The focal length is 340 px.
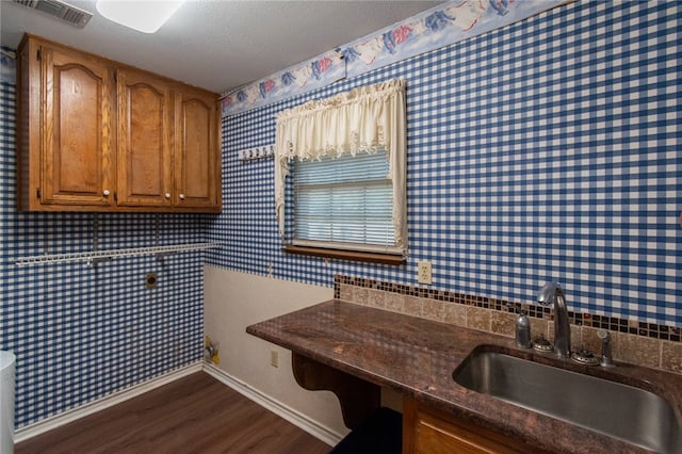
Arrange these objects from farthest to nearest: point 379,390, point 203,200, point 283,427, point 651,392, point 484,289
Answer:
point 203,200, point 283,427, point 379,390, point 484,289, point 651,392

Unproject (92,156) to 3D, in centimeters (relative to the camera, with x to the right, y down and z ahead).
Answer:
(-149, -42, 204)

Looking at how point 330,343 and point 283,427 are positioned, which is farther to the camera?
point 283,427

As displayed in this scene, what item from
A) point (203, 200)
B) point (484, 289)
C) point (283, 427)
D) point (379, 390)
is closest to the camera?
point (484, 289)

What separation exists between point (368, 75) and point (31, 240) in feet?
7.43

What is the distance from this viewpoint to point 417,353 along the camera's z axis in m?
1.25

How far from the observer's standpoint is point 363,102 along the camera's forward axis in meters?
1.81

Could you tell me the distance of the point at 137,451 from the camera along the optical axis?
196cm

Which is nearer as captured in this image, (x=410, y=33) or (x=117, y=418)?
(x=410, y=33)

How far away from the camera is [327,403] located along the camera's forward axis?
6.71 feet

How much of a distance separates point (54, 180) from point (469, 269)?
88.6 inches

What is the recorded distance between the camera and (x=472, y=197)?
4.96 feet

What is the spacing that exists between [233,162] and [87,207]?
99cm

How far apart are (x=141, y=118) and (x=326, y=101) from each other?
50.1 inches

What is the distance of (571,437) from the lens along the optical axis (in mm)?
804

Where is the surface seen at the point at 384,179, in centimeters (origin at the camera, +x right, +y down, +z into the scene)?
(24, -26, 188)

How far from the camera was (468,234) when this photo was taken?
5.01 feet

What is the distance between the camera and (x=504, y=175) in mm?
1427

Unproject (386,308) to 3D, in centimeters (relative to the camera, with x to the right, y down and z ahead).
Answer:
(24, 42, 177)

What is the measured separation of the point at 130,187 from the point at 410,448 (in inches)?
85.6

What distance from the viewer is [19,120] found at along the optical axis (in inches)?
77.1

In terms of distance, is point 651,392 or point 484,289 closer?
point 651,392

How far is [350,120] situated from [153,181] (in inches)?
56.5
